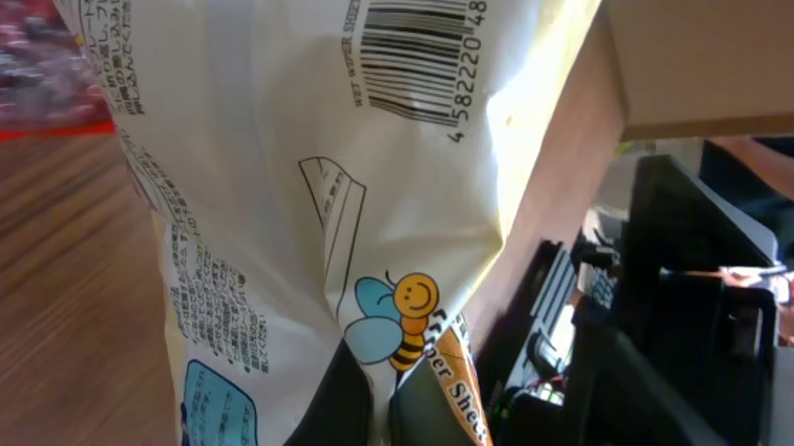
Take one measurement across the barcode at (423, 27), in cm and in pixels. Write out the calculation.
Actual size ≈ 1.5 cm
Endpoints: (366, 18), (465, 35)
Size in the image = √((465 − 366)² + (35 − 18)²) = 100 px
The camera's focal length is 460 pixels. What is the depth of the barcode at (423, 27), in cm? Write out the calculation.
Depth = focal length × actual size ÷ size in the image = 460 × 1.5 ÷ 100 = 6.9 cm
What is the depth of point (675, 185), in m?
0.22
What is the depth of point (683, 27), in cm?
60.9
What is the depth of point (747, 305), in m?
0.22
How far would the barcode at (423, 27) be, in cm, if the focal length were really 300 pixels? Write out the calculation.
Depth = focal length × actual size ÷ size in the image = 300 × 1.5 ÷ 100 = 4.5 cm
